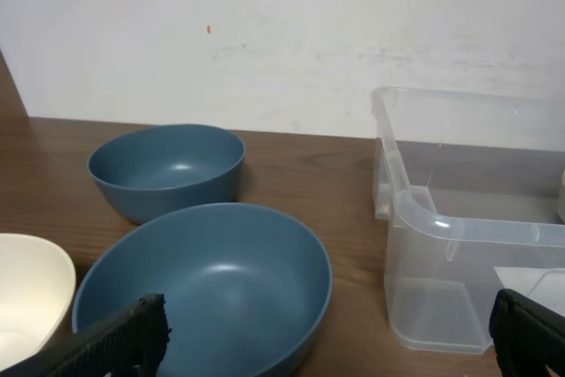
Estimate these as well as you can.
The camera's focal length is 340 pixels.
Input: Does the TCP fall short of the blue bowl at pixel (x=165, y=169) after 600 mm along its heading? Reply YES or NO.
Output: NO
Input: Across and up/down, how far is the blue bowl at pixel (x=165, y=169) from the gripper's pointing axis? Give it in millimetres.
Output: left: 215 mm and down: 107 mm
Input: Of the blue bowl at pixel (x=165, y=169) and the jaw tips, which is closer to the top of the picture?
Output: the blue bowl at pixel (x=165, y=169)
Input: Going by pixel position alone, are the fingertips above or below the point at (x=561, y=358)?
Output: above
